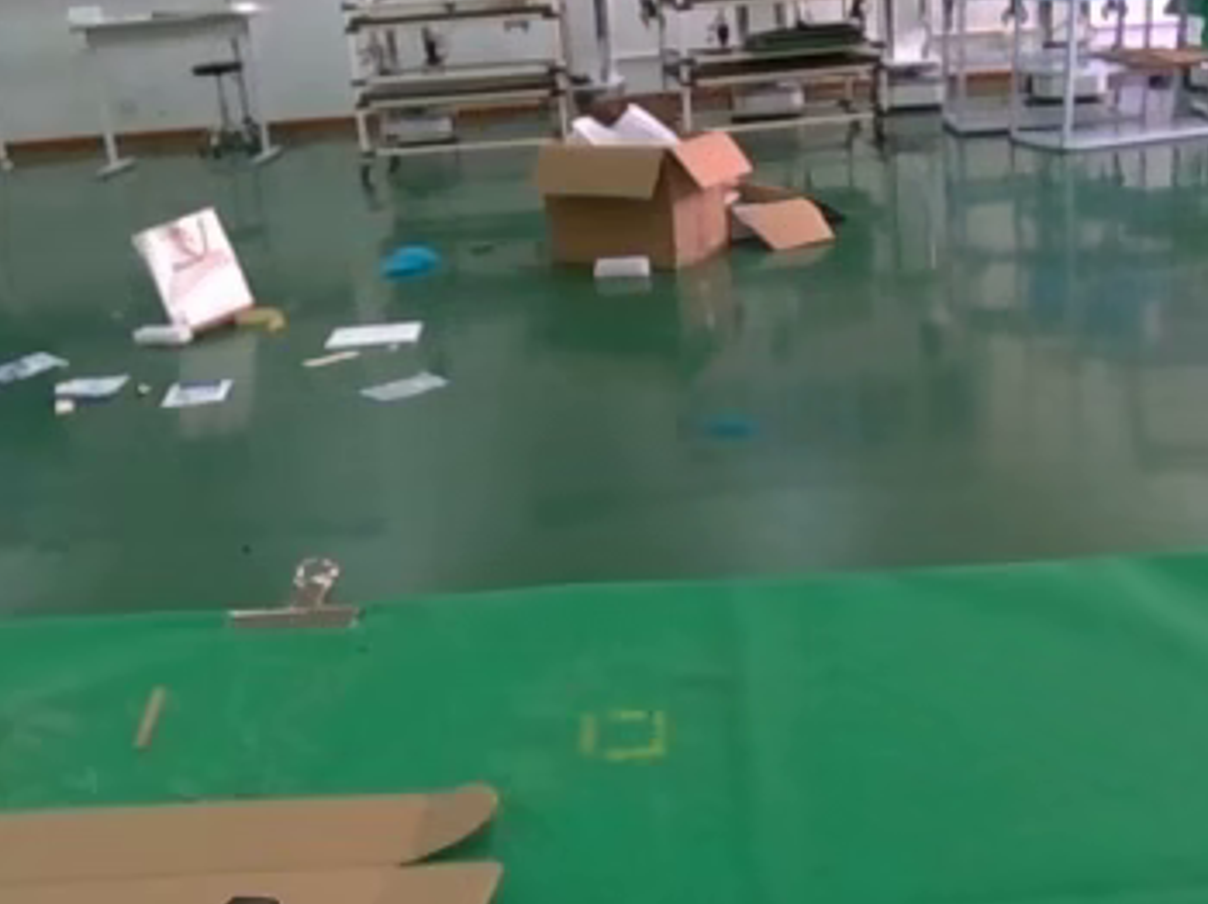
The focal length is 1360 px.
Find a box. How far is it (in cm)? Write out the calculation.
Location: (619, 198)
Opposite edges: (548, 209), (731, 199)
Apparent span = sqrt((731 - 548)**2 + (209 - 199)**2) = 183 px
True span ~ 62.3 cm
Distance from the camera = focal length * true span / apparent span = 1360 * 62.3 / 183 = 463.0 cm
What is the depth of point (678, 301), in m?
4.42
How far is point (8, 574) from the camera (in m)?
2.81
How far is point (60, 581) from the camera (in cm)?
276.5
